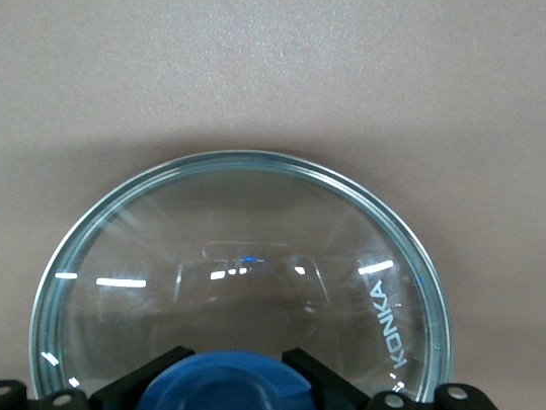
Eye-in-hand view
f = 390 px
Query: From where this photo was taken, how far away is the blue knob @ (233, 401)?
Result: 0.111 metres
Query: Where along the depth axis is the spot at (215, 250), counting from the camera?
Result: 0.164 metres
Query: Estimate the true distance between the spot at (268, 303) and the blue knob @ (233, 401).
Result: 0.063 metres
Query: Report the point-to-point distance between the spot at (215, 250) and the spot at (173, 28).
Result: 0.087 metres
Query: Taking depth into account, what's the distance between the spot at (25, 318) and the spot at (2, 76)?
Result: 0.099 metres
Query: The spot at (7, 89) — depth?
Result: 0.142 metres
